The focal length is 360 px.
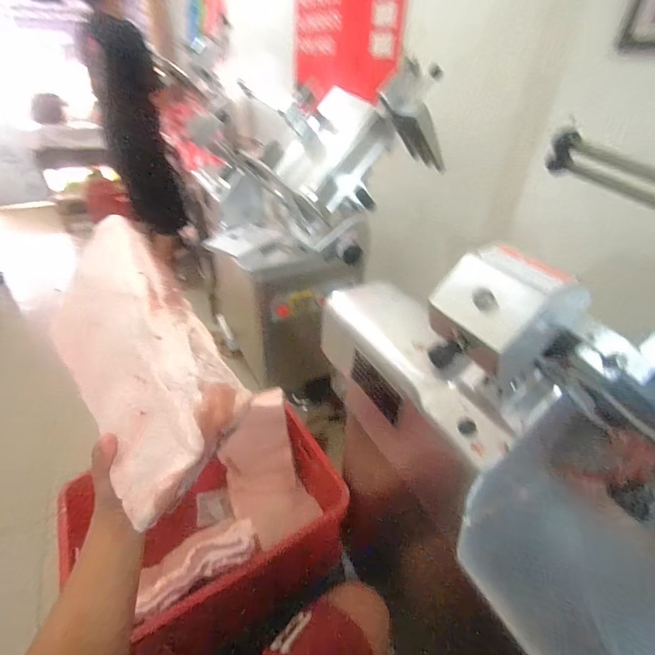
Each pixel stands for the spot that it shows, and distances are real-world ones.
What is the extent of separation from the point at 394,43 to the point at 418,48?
4.07 inches

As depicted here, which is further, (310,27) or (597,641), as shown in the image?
(310,27)

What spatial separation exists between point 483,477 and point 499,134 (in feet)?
3.265

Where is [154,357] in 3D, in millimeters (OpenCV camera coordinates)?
(-161, 28, 340)

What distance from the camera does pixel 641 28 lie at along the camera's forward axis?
0.629 metres

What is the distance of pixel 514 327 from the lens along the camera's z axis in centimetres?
27.3

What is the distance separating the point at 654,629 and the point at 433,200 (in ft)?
3.824

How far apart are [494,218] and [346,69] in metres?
0.992

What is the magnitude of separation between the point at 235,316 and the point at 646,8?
1.611 meters

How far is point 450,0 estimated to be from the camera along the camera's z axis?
1.085 m

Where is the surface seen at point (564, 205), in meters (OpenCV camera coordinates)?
(0.528, -0.271, 0.812)

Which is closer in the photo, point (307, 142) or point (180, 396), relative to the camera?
point (180, 396)

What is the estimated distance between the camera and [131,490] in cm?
37.7

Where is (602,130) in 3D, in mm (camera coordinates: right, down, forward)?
(540, -387, 715)

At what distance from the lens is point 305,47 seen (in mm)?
1756

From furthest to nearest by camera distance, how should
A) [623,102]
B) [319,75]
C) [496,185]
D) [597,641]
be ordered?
1. [319,75]
2. [496,185]
3. [623,102]
4. [597,641]

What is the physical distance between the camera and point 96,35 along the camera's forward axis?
1940mm

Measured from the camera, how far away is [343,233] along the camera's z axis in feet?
3.684

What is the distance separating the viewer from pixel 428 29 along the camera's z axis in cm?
115.9

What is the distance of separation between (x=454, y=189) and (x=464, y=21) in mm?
472

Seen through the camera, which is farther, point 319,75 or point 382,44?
point 319,75

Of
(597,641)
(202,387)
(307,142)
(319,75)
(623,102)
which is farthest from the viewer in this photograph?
(319,75)

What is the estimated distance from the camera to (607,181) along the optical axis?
42.4 cm
